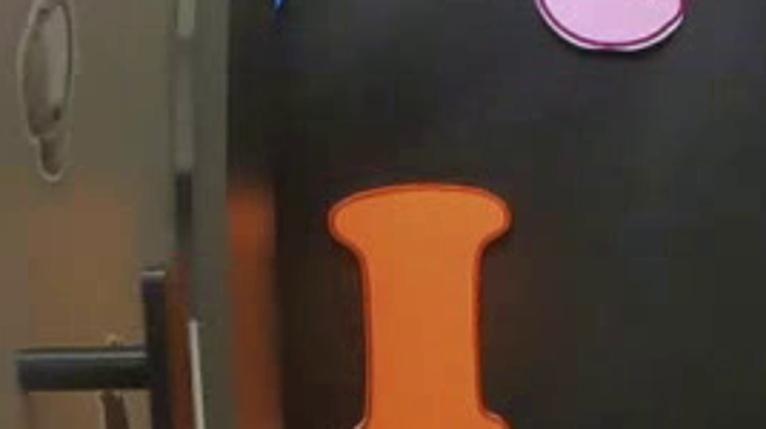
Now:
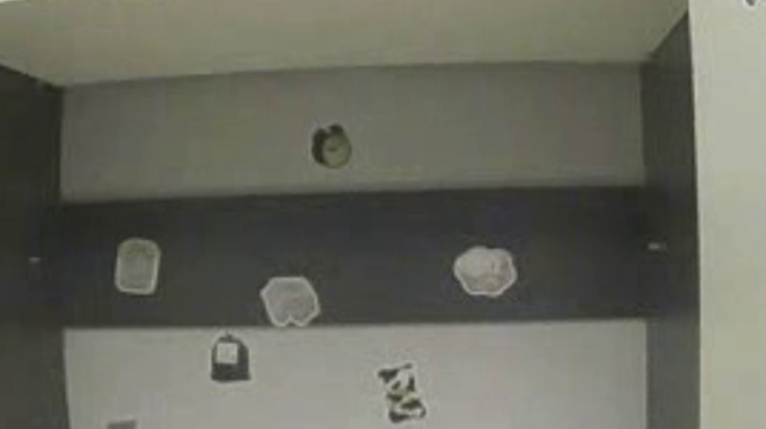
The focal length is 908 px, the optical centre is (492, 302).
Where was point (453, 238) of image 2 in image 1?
hidden
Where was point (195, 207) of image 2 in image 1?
out of view
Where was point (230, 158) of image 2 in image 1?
out of view
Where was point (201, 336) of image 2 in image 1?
out of view
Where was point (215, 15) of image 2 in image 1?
out of view
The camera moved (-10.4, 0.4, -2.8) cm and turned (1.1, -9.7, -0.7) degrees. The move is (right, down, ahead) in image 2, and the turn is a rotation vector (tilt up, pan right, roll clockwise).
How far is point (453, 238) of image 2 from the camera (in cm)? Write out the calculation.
Match in image 1: hidden, so can't triangulate
Estimated depth ≈ 39.4 cm
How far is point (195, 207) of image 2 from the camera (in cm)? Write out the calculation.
Match in image 1: out of view, so can't triangulate
Estimated depth ≈ 38.6 cm
